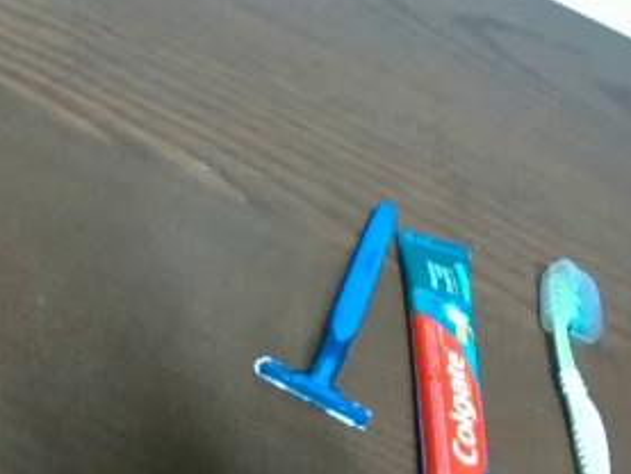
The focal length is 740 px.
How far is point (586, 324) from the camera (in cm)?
32.5
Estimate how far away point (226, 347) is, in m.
0.266
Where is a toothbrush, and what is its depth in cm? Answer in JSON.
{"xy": [568, 288], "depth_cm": 33.2}
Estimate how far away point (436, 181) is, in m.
0.371
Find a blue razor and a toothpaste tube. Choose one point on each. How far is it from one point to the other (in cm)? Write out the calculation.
Blue razor: at (308, 386), depth ≈ 26.1 cm
Toothpaste tube: at (436, 260), depth ≈ 31.6 cm
Difference in the image plane ≈ 7.2 cm
Depth difference = 31.6 - 26.1 = 5.5 cm
Straight-line distance = √(difference in the image plane² + depth difference²) = √(7.2² + 5.5²) = 9.1 cm
